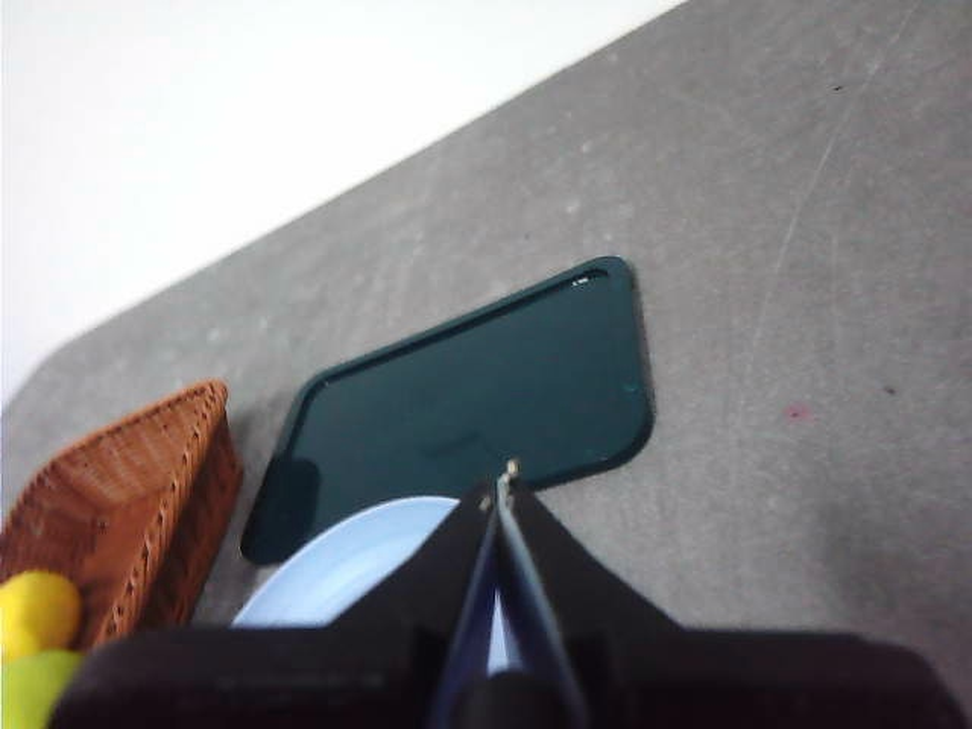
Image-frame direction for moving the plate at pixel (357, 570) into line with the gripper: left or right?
right

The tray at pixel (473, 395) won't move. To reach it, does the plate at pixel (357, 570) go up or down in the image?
up

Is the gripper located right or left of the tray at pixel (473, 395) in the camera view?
right

